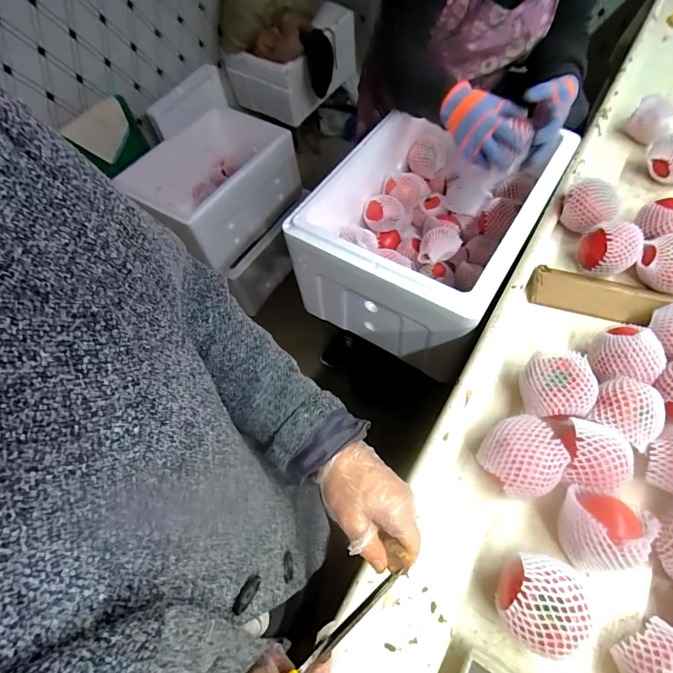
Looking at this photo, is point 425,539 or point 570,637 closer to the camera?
point 570,637

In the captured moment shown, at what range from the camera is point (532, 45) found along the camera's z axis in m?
0.800

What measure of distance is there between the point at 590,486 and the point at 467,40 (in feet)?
2.737

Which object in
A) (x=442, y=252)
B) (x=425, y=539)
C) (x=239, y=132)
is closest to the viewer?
(x=425, y=539)

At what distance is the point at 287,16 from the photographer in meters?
1.533

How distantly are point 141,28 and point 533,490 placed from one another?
1.848 m

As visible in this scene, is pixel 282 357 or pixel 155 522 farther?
pixel 282 357

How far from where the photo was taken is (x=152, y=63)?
1538 millimetres

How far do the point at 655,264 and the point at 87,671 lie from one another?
2.334 ft

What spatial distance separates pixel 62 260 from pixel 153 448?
0.087 meters

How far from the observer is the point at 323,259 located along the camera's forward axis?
66.8 cm

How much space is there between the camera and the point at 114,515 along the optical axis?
15.1 centimetres

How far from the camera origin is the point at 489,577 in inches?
16.15

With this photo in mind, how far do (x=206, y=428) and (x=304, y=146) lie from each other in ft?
7.179

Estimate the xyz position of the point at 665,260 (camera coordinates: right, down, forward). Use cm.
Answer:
(47.3, -10.9, 52.7)

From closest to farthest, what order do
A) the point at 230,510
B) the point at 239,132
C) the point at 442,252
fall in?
the point at 230,510 → the point at 442,252 → the point at 239,132

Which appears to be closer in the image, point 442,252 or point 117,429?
point 117,429

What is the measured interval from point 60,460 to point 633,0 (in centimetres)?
193.5

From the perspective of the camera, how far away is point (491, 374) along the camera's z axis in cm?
52.0

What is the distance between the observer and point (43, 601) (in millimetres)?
134

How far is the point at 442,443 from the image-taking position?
0.473 metres

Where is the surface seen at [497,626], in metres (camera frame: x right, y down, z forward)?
(0.173, 0.310, 0.390)

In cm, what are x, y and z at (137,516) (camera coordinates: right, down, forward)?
(-8.3, 7.7, 16.9)
